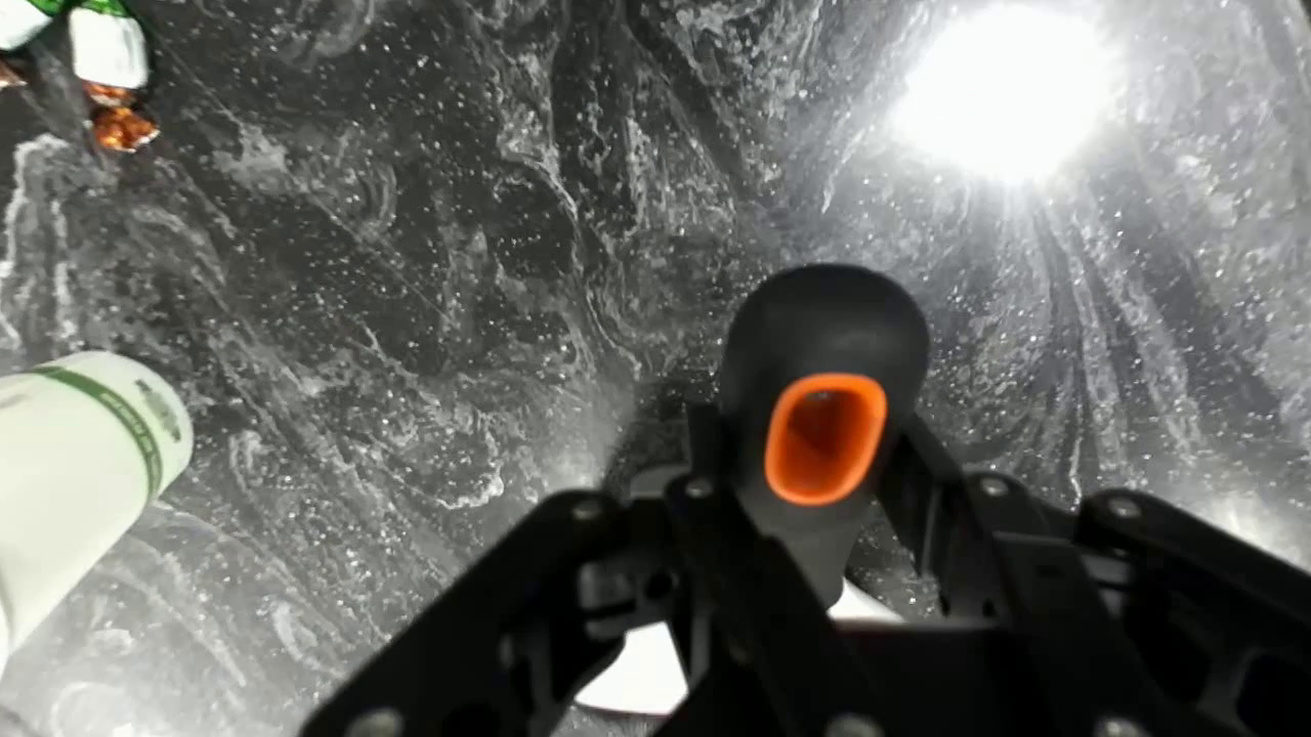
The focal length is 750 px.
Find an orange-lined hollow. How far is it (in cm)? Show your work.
Pixel: (831, 410)
Endpoints: (769, 425), (874, 451)
Span in pixels = √((874 - 769)² + (451 - 425)²) = 108 px
True span ≈ 2.2 cm
Depth = focal length × true span / span in pixels = 750 × 2.2 / 108 = 15.3 cm
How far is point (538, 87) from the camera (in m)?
0.250
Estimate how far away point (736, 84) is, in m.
0.248
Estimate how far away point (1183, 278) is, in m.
0.268
